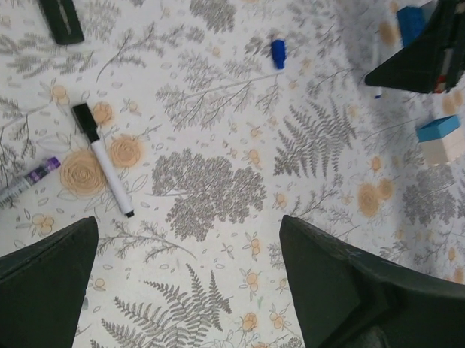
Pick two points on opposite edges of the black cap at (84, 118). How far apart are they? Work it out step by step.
True span ≈ 3.2 cm
Edge pixels: (78, 105), (95, 141)
Apparent span = √((95 − 78)² + (141 − 105)²) = 40 px
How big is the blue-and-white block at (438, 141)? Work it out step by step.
True span ≈ 7.0 cm
Edge pixels: (422, 147), (464, 133)
Apparent span = √((464 − 422)² + (147 − 133)²) = 44 px
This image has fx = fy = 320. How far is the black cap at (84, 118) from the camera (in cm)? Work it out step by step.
Distance from the camera = focal length × true span / apparent span = 320 × 3.2 / 40 = 25.6 cm
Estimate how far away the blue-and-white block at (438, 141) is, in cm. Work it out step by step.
Distance from the camera = focal length × true span / apparent span = 320 × 7.0 / 44 = 50.9 cm
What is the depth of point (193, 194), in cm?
31.9
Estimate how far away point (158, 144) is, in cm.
30.7
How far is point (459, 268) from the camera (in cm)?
51.9
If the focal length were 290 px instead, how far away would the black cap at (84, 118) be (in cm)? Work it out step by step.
Distance from the camera = focal length × true span / apparent span = 290 × 3.2 / 40 = 23.2 cm
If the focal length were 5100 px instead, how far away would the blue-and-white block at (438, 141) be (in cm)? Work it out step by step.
Distance from the camera = focal length × true span / apparent span = 5100 × 7.0 / 44 = 811.4 cm
